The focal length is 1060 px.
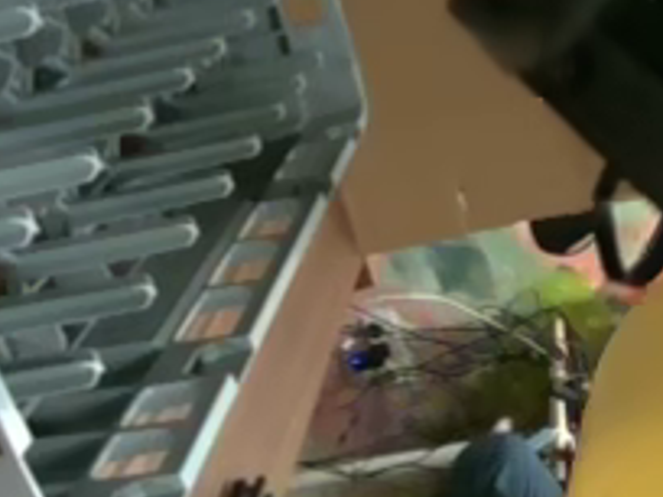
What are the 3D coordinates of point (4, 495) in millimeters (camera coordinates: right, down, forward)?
(-87, 68, 311)

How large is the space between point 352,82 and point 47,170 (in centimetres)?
39.4

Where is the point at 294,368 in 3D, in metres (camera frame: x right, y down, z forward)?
(-0.025, 0.091, 0.812)

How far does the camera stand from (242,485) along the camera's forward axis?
676 millimetres

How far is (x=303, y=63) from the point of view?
0.722 metres

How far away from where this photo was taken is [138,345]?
47.4 cm

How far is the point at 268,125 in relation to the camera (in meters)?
0.672

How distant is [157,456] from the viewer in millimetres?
400

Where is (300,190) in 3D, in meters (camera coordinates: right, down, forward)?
(-0.015, -0.033, 0.624)

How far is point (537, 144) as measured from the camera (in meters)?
0.955

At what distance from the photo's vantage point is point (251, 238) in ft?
1.868

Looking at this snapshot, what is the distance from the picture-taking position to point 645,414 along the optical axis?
0.086 meters

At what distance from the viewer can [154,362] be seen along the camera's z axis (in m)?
0.463
